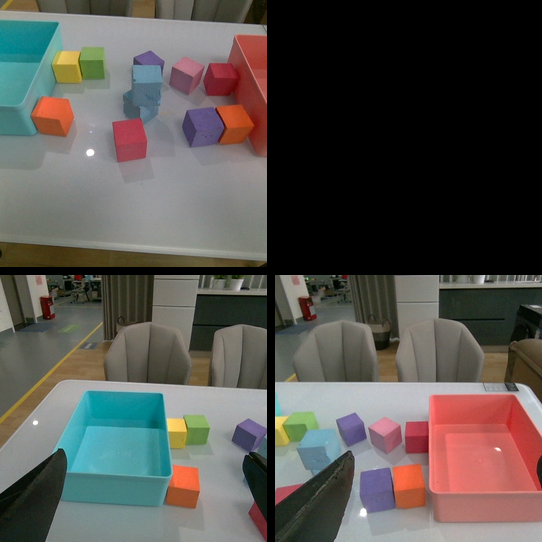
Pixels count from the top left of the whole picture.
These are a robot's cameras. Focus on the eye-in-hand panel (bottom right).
The gripper needs to line up with the stacked blue block at <318, 448>; what side-to-side move does that take?

237 millimeters left

fingertips to the stacked blue block at <318, 448>, forward component along the gripper's axis only?

282 millimeters

